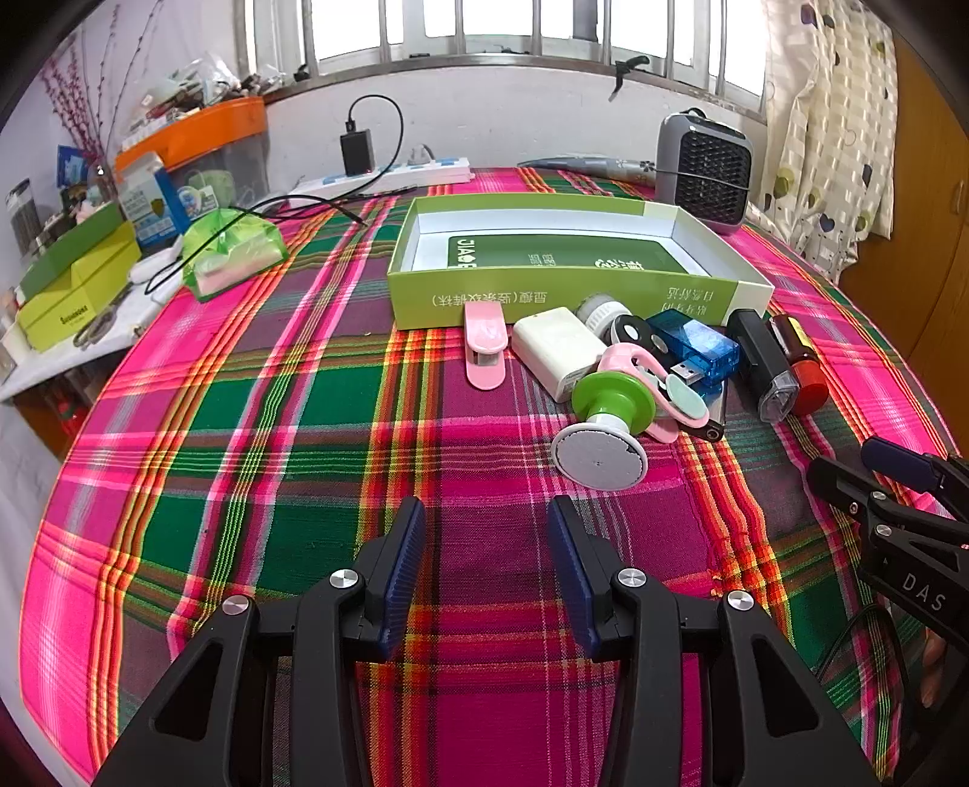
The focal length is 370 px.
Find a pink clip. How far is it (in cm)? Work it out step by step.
Location: (486, 334)
Opposite edges: (466, 346), (507, 345)
Apparent size = √((507 − 466)² + (346 − 345)²) = 41 px
Actual size ≈ 1.7 cm
Distance = focal length × actual size / apparent size = 370 × 1.7 / 41 = 15.3 cm
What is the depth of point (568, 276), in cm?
17.5
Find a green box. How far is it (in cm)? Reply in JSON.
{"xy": [530, 252], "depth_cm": 25.7}
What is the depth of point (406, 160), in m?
0.579
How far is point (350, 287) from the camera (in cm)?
23.7
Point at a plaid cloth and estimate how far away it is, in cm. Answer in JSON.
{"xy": [264, 430], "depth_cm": 15.4}
